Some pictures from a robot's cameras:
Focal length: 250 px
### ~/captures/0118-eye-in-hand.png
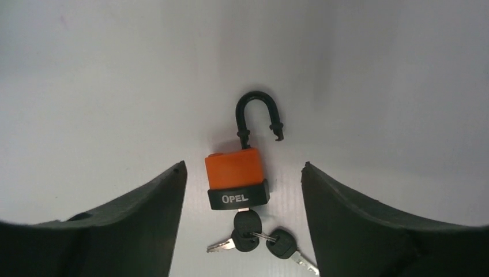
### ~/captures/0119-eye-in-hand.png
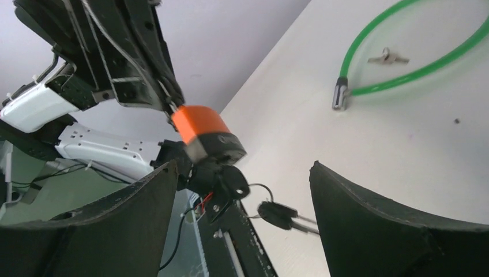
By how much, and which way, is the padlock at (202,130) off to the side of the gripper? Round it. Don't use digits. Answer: three centimetres left
